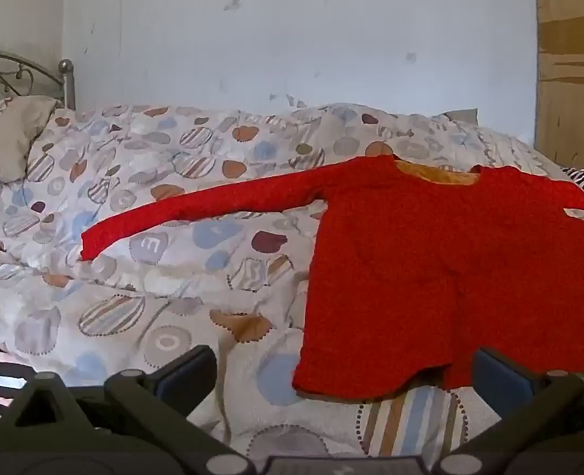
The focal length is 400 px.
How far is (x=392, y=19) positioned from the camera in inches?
59.19

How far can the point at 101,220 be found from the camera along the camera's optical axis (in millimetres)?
629

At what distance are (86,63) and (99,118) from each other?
1109mm

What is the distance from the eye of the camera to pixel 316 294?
0.366m

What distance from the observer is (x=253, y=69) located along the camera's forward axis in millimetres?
1666

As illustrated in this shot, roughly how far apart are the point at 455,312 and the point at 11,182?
959 mm

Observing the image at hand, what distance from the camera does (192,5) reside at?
1.584 m

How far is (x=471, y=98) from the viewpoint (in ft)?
5.135

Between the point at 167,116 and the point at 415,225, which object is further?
the point at 167,116

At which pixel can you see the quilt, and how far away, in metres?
[178, 274], 0.448 metres

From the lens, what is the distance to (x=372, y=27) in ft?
5.024

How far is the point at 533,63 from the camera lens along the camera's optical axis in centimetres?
144.8

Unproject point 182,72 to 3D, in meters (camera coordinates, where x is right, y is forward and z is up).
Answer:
(-0.528, 1.707, 0.766)

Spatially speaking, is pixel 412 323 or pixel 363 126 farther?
pixel 363 126

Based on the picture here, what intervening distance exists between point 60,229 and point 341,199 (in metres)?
0.505

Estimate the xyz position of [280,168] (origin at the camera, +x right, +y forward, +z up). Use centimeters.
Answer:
(-2.4, 78.7, 13.6)

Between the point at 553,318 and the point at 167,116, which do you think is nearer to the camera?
the point at 553,318

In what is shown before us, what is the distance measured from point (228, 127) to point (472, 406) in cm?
78.9
